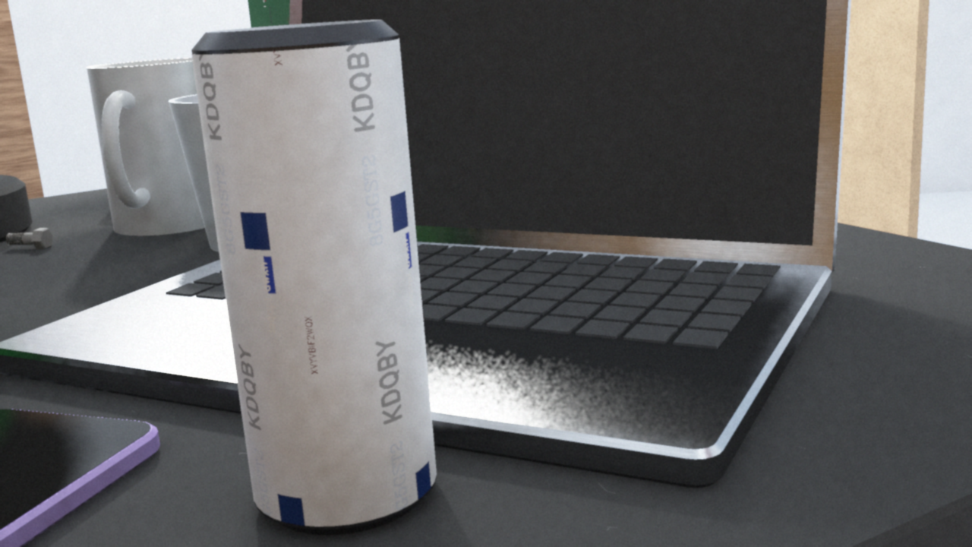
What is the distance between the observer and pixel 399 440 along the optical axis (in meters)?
0.271

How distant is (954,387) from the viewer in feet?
1.125

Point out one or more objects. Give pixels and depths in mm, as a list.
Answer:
- bolt (33,238): 642 mm
- laptop (567,230): 506 mm

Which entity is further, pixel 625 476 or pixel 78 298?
pixel 78 298

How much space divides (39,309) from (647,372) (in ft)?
1.076

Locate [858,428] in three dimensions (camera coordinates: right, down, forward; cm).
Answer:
(11.7, 4.9, 31.7)

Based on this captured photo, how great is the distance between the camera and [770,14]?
0.456 meters

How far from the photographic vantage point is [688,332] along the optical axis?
0.375m

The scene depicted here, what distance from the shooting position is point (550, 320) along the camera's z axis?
1.310 feet

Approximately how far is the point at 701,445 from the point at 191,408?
7.41 inches

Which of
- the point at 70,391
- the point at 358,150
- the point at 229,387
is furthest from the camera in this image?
the point at 70,391

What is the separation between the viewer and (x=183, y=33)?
385.5cm

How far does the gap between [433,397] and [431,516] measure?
0.191 feet

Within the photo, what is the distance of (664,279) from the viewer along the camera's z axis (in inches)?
17.49

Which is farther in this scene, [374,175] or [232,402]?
[232,402]

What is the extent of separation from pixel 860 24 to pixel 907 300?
2.144 meters

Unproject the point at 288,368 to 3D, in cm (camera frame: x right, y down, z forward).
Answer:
(-5.1, 2.4, 25.8)

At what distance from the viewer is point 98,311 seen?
0.456 m
